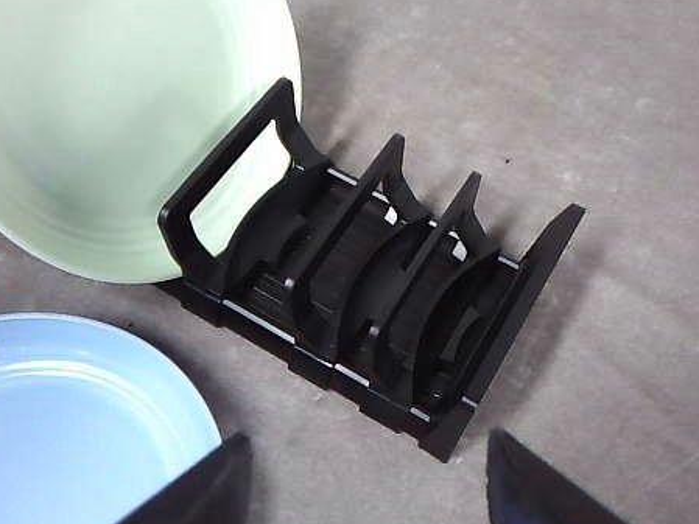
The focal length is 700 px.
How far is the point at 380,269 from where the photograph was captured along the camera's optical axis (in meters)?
0.37

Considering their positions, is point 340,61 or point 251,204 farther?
point 340,61

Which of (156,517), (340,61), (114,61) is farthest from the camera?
(340,61)

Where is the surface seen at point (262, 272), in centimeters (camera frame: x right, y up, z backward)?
(-4.7, -0.6, -38.0)

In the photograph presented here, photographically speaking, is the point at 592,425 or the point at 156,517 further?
the point at 592,425

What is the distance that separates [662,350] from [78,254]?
11.90 inches

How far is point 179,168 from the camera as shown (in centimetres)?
38.2

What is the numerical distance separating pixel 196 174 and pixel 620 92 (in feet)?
0.98

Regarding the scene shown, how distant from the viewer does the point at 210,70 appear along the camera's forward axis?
390 mm

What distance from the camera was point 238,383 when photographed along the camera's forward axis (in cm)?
36.0

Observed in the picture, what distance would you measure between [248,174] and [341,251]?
0.07 m

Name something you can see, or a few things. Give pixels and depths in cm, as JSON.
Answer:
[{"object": "green plate", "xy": [91, 87], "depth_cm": 34.3}, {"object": "blue plate", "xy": [11, 478], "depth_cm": 32.5}]

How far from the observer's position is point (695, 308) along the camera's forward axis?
39.1 cm

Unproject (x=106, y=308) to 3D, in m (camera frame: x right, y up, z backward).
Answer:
(-0.130, -0.025, -0.379)

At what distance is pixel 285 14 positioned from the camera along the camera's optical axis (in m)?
0.39

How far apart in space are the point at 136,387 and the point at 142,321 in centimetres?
4.8

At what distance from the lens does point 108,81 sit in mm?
349

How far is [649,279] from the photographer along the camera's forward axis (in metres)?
0.40
